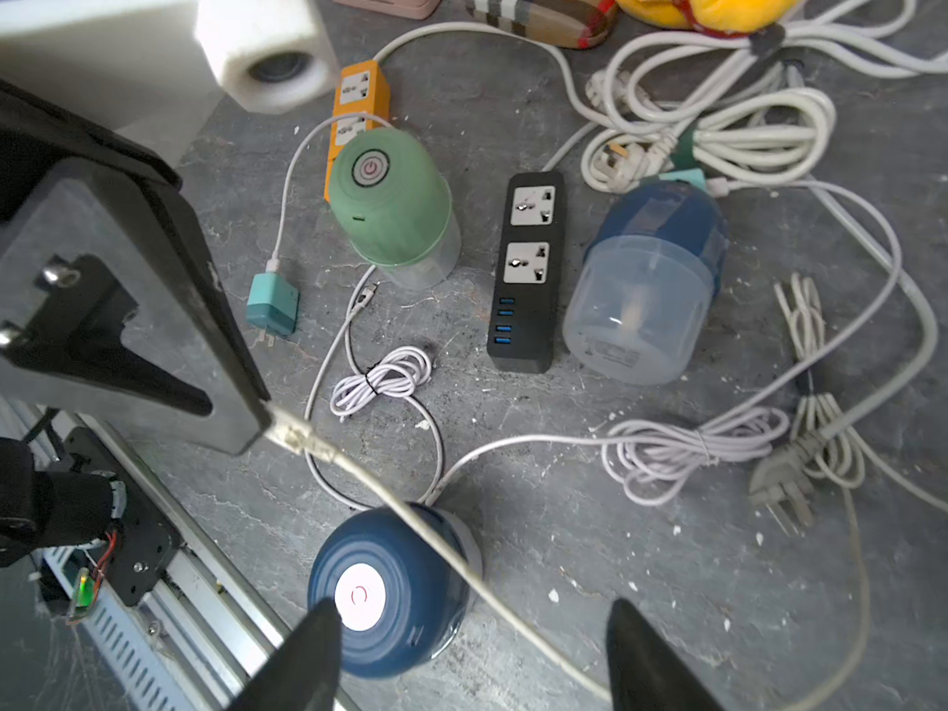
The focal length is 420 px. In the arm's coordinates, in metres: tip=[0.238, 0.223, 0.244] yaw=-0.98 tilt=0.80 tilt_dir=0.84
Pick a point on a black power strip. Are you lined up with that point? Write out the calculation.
Black power strip: at (527, 273)
Going straight down, the gripper lands at: (558, 550)
Gap right in the picture ≈ -0.014 m
Gap up in the picture ≈ 0.196 m
Picture right, in the arm's axes = (cos(yaw), sin(yaw)) = (cos(-0.98), sin(-0.98)) = (0.557, -0.830)
Picture up, in the arm's axes = (-sin(yaw), cos(yaw)) = (0.830, 0.557)
Move = gap right × picture right + gap up × picture up = -0.014 × (0.557, -0.830) + 0.196 × (0.830, 0.557) = (0.155, 0.121) m
New position = tip + move = (0.238, 0.223) + (0.155, 0.121) = (0.393, 0.344) m
Distance to move = √(0.155² + 0.121²) = 0.197 m
Lined up (within 0.02 m)? 0.197 ≥ 0.02, so no
